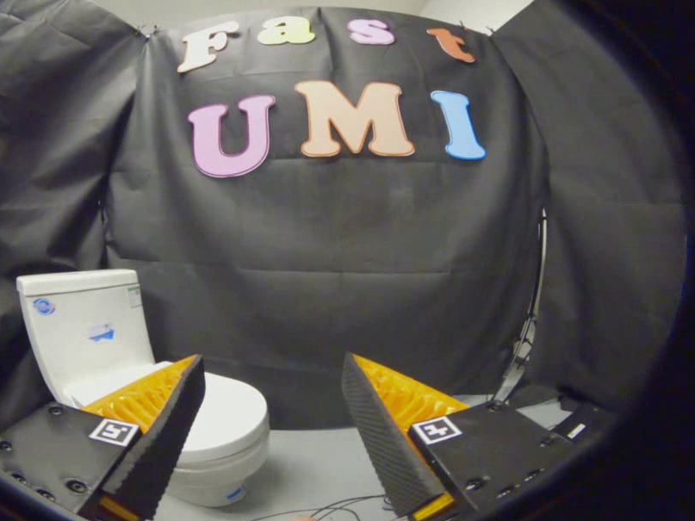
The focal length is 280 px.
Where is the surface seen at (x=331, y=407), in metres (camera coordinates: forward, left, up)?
(0.860, 0.026, -0.584)

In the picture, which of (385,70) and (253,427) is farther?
(385,70)

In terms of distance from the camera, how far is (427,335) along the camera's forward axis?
0.861m

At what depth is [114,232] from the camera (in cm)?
74.7

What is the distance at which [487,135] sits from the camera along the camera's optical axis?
2.694 ft

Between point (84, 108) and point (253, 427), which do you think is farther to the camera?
point (84, 108)

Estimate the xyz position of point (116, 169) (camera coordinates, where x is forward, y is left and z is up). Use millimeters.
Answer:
(739, 838, 400)

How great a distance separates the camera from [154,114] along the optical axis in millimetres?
742

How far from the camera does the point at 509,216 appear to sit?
0.850m

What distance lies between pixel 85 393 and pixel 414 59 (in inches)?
60.73

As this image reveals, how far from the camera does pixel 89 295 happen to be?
0.453 metres

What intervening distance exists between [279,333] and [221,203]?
498mm

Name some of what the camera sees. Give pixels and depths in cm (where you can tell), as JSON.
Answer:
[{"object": "black cloth wall", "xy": [325, 276], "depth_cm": 81.5}, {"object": "grey floor", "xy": [308, 465]}, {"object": "small toilet", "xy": [102, 362], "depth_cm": 45.9}]

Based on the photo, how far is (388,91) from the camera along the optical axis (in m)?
0.773

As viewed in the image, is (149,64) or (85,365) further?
(149,64)

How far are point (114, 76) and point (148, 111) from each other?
0.307m

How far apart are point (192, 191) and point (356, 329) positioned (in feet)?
2.382

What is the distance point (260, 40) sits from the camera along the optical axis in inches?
28.46
